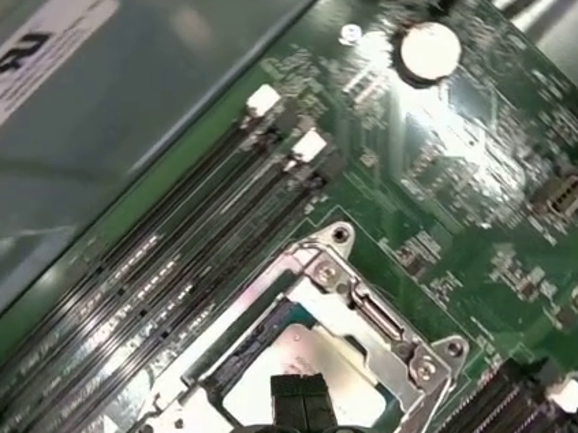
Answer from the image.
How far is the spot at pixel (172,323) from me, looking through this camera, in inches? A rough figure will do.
about 7 in
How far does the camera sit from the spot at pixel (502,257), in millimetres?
about 192 mm
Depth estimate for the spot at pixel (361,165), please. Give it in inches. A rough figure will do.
about 7 in
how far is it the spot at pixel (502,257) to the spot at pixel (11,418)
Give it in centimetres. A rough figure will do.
about 18 cm
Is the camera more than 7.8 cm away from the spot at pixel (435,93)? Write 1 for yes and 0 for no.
1
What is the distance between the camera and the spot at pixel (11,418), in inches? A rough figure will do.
about 7 in
